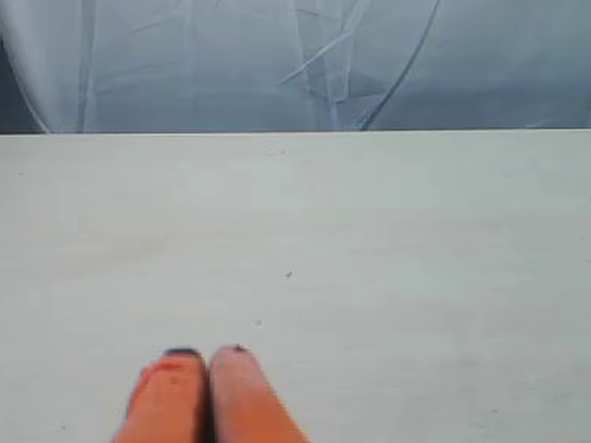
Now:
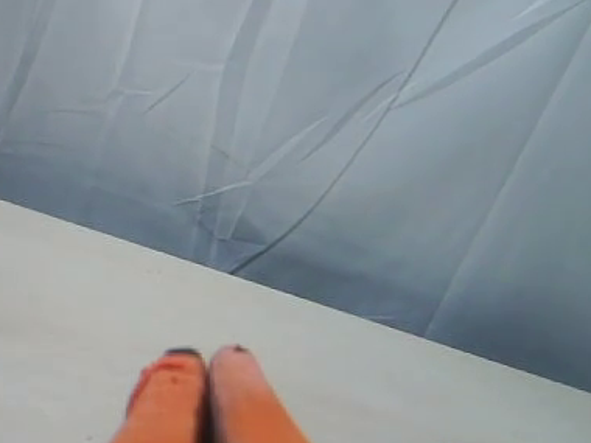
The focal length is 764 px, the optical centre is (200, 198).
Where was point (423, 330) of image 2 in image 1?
[585, 120]
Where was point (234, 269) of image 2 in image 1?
[362, 126]
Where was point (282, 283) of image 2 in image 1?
[415, 124]
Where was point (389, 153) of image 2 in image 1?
out of view
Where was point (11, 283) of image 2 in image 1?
[142, 206]
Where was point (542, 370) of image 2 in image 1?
out of view
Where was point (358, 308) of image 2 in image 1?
[505, 123]
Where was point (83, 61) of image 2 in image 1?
out of view
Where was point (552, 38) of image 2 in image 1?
out of view
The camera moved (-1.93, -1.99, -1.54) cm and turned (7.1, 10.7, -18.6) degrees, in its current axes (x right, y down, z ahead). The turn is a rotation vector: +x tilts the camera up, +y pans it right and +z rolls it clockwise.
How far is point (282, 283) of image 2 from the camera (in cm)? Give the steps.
In image 1: (415, 124)
Lens distortion: small
Corrected for the turn = (415, 124) rotated by (-7.1, -10.7, 18.6) degrees = (266, 266)
Disparity in y = 266 − 283 = -17 px
Pixels from centre = 266 − 198 = 68 px
Depth = (focal length × move down − pixels from centre × move ahead) / disparity = (764 × (-1.99) − 68 × (-1.54)) / (-17) = (-1520.36 − (-104.72)) / (-17) = -1415.64 / (-17) = 83.3 cm
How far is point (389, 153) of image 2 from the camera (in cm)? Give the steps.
In image 1: out of view, so can't triangulate
Depth ≈ 78.8 cm
